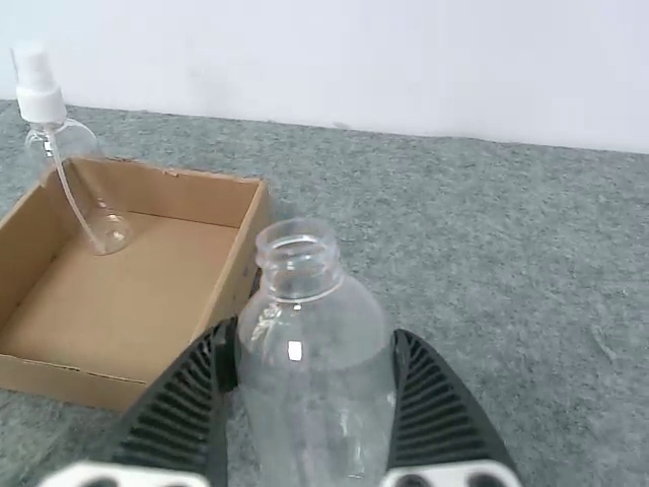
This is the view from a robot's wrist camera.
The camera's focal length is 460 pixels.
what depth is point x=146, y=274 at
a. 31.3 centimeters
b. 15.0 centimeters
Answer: a
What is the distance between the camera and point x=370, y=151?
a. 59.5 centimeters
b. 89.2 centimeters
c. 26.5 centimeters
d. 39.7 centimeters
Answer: d
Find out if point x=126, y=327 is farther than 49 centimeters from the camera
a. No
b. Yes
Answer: a
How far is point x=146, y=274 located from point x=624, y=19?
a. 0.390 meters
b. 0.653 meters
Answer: a
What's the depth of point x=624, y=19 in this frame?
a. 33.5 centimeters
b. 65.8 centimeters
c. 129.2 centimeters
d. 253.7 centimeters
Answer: a
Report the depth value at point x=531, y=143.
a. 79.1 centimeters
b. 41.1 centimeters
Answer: b
